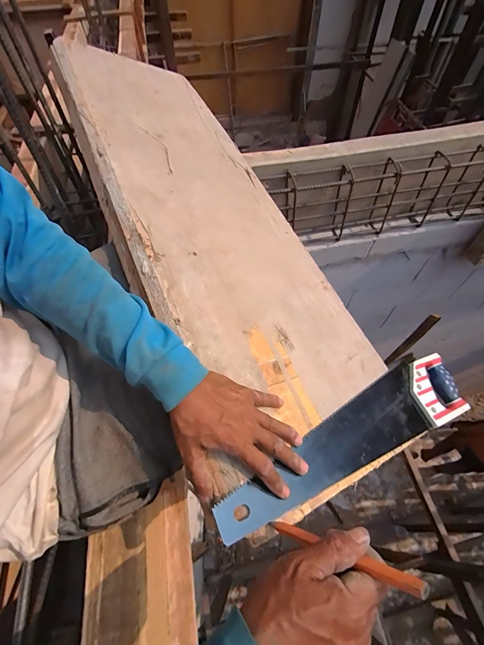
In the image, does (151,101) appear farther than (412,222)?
No

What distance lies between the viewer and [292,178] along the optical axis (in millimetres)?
906

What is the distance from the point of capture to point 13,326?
0.353 meters

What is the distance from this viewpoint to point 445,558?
1.554m

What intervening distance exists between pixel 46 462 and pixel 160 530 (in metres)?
0.498

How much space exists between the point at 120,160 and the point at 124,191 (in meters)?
0.106

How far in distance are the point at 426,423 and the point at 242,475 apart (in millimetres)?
354

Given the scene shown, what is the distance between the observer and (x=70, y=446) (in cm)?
36.7

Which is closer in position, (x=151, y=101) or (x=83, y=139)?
(x=83, y=139)

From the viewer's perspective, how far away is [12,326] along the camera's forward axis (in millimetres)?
351

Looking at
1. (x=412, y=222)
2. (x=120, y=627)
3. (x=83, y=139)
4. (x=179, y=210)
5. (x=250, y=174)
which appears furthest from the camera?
(x=412, y=222)

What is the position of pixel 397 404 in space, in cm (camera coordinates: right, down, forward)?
(25.2, 13.3, 50.3)

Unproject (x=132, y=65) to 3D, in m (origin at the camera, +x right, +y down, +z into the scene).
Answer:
(-0.316, -0.744, 0.898)

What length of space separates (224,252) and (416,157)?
2.669 feet

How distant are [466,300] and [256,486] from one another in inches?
68.53

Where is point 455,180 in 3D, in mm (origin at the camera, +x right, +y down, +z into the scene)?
(702, -468, 1022)

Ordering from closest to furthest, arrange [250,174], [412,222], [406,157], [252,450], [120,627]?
1. [252,450]
2. [120,627]
3. [250,174]
4. [406,157]
5. [412,222]

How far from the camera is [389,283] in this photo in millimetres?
1362

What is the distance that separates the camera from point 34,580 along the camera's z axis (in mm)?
441

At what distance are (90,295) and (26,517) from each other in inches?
10.39

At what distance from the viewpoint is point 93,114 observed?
2.131ft

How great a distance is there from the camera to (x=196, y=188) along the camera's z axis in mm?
640
